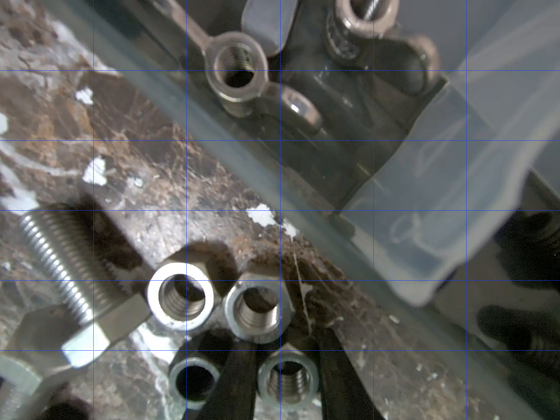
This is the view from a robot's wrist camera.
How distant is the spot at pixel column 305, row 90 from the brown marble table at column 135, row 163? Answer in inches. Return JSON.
{"answer_in": 2.6}
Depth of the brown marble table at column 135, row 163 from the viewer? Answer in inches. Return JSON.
{"answer_in": 3.5}
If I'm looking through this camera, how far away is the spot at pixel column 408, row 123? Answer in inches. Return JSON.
{"answer_in": 3.2}
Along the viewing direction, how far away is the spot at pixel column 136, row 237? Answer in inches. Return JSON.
{"answer_in": 3.7}
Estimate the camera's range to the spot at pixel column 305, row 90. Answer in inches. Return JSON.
{"answer_in": 3.2}
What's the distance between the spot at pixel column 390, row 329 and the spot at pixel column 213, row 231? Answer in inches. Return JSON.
{"answer_in": 3.2}
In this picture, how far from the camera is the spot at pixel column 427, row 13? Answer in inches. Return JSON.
{"answer_in": 3.1}
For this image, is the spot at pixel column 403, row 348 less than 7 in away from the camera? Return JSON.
{"answer": true}
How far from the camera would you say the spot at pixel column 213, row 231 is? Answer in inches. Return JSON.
{"answer_in": 3.7}
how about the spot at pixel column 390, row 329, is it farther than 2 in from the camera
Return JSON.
{"answer": true}
